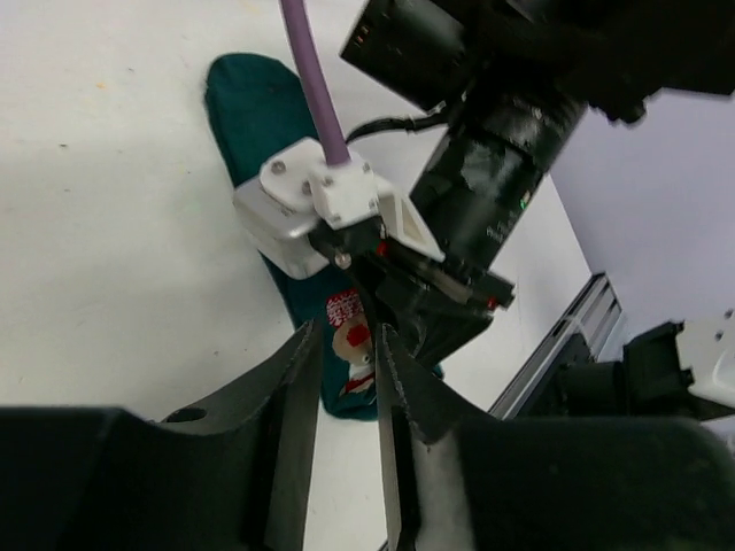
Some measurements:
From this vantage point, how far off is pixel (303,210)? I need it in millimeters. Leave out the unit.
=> 159
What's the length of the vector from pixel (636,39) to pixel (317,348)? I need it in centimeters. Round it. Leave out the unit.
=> 15
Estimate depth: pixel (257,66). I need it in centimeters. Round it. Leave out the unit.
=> 31
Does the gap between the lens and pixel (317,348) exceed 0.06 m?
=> Yes.
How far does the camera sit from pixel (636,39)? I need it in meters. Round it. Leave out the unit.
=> 0.15
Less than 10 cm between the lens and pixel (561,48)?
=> No.
